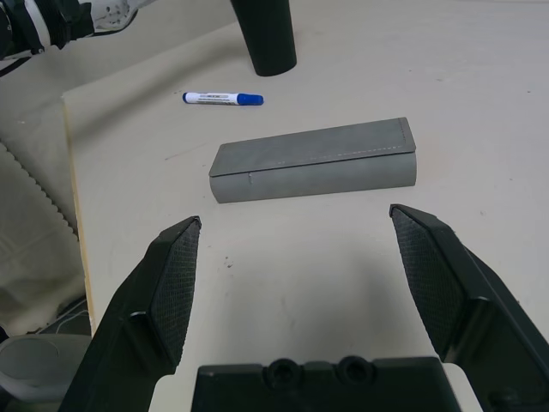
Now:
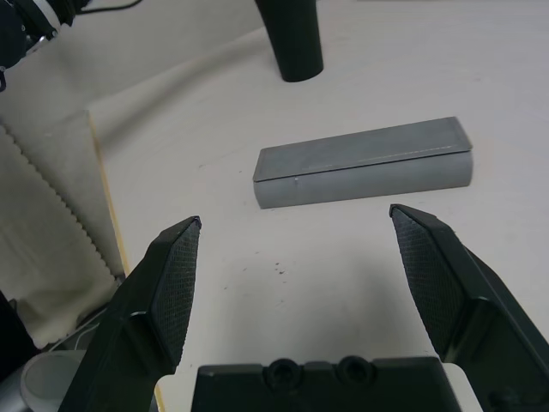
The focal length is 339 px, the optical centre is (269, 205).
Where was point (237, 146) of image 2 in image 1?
[203, 140]
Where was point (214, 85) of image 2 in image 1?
[189, 78]
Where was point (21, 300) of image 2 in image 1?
[2, 289]
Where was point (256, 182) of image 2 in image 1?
[212, 177]
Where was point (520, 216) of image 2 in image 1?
[458, 216]
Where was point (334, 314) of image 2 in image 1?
[274, 306]
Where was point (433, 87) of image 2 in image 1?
[397, 87]
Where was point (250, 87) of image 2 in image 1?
[223, 82]
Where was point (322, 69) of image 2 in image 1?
[294, 65]
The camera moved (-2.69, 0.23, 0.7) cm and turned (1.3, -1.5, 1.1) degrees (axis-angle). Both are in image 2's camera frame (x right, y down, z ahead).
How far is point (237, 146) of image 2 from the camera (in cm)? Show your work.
Same point in image 1: (203, 140)
Lens distortion: small
Corrected for the turn = (203, 140) rotated by (-1.3, 1.5, -1.1) degrees = (211, 149)
Disparity in x = 211 − 237 = -26 px
Pixels from centre = 211 − 269 = -58 px
Depth = (focal length × move right − pixels from centre × move ahead) ÷ disparity = (339 × (-2.69) − (-58) × 0.7) ÷ (-26) = (-911.91 − (-40.6)) ÷ (-26) = -871.31 ÷ (-26) = 33.5 cm
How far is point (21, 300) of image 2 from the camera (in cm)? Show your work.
Same point in image 1: (2, 289)
Lens distortion: small
Corrected for the turn = (2, 289) rotated by (-1.3, 1.5, -1.1) degrees = (16, 300)
Disparity in x = 16 − 21 = -5 px, too small to triangulate
Depth by eye ≈ 98.8 cm
